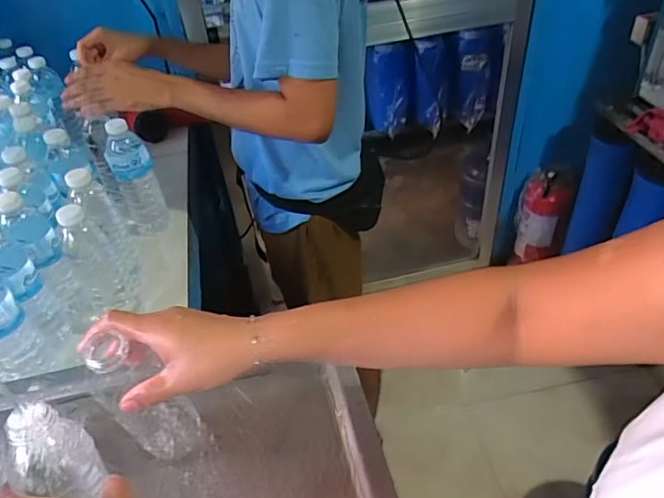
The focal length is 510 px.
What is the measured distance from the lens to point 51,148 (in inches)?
30.88

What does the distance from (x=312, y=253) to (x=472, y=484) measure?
0.874 metres

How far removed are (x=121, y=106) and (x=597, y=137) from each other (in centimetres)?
120.3

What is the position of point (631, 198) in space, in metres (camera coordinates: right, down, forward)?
(0.809, -0.136, 1.375)

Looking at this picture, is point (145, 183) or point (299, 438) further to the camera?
point (145, 183)

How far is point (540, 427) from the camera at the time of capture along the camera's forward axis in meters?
1.436

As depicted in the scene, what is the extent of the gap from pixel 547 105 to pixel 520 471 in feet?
3.653

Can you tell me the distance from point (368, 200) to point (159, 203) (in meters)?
0.392

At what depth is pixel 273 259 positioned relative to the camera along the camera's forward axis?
98.6 centimetres

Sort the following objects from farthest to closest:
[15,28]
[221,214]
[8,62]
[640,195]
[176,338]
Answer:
1. [221,214]
2. [640,195]
3. [15,28]
4. [8,62]
5. [176,338]

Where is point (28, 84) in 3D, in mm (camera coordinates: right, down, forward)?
(-561, -304, 940)

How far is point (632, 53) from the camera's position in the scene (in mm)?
1384

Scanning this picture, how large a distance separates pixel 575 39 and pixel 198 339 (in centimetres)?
152.7

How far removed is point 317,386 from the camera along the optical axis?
586mm

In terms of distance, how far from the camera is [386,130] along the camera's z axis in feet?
7.970

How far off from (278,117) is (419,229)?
1.575 metres

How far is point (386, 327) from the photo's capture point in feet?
1.362

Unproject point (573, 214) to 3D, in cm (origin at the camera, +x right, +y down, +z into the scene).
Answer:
(77.3, -11.0, 163.1)

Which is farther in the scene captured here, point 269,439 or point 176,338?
point 269,439

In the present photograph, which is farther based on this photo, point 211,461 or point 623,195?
point 623,195

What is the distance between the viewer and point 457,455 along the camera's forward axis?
1.427 m

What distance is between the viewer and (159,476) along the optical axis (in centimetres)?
53.1

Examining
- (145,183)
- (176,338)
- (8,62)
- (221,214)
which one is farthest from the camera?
(221,214)
